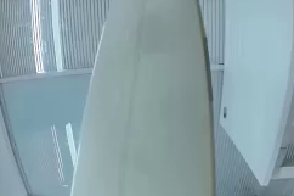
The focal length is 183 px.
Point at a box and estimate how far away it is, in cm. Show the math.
Pixel: (147, 126)
Endpoints: (74, 169), (214, 182)
Size in the image = √((214 - 74)² + (182 - 169)²) = 141 px
Physical size ≈ 6.8 cm
Distance = focal length · physical size / size in the image = 183 · 6.8 / 141 = 8.8 cm
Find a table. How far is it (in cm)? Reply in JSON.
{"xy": [269, 50], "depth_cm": 46.3}
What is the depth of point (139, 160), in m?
0.088
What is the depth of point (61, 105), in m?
1.165
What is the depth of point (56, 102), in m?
1.163
